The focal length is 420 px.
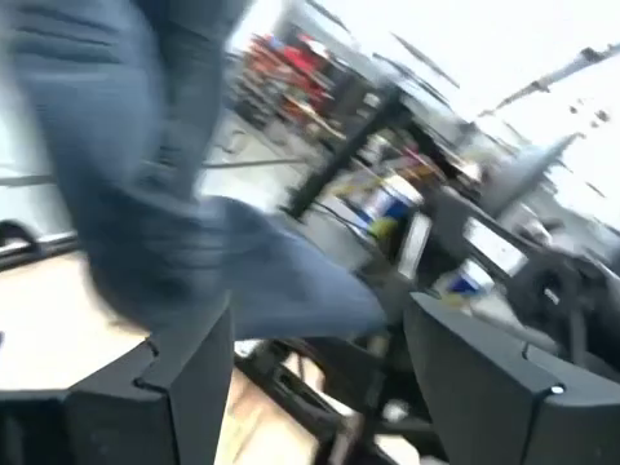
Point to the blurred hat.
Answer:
(156, 194)

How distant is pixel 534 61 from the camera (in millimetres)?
3309

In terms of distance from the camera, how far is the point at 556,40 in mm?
3084

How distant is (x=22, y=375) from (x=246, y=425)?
309mm

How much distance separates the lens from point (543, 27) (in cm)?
314.6

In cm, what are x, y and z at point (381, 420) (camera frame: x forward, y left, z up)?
(22.1, -3.7, -9.9)

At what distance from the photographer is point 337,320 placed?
188 mm

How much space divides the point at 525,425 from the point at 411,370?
166 millimetres

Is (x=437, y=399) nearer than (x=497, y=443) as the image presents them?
No

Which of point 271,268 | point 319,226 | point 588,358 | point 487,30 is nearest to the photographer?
point 271,268

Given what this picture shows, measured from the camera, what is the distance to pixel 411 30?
4.111m

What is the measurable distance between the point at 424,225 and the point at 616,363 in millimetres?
133

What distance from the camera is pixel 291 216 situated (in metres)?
1.089

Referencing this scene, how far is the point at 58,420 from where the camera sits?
0.113 ft

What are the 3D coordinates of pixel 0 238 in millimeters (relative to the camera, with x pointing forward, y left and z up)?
(586, 455, -8)

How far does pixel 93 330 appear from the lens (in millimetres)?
573

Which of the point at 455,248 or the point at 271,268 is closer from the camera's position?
the point at 271,268

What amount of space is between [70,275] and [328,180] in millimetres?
624
